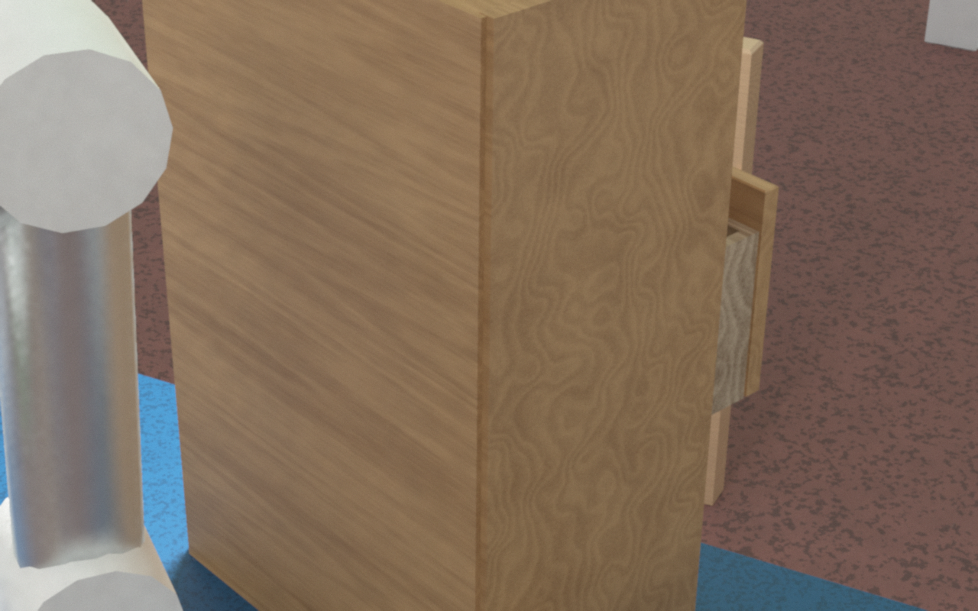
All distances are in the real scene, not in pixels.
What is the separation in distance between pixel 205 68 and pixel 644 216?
269mm

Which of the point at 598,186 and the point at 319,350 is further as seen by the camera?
the point at 319,350

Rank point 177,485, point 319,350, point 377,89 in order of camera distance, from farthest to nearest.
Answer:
point 177,485, point 319,350, point 377,89

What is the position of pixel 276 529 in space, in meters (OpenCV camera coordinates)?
(-0.134, 0.142, 1.191)

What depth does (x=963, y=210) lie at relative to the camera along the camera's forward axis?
3.355 metres

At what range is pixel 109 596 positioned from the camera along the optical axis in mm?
1027

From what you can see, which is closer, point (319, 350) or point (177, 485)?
point (319, 350)

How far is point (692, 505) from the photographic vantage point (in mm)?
1146

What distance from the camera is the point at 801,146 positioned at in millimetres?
3581

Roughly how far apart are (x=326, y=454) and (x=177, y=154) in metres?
0.201

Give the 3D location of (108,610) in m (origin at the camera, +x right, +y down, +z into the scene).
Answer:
(-0.209, 0.168, 1.032)

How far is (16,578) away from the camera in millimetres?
1044

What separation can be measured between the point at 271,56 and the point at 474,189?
0.166 metres

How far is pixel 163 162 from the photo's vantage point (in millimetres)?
919

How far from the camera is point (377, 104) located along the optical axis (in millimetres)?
955

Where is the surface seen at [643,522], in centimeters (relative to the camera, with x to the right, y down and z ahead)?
(9.2, 12.9, 111.6)

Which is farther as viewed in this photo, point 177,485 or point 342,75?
point 177,485

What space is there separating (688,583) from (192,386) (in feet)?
1.116

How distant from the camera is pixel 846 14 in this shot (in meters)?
4.186

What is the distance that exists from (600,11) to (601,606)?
15.05 inches

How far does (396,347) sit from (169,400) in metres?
0.497

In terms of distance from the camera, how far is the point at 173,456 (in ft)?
4.602

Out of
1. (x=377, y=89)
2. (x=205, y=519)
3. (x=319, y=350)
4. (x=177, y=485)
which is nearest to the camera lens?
(x=377, y=89)
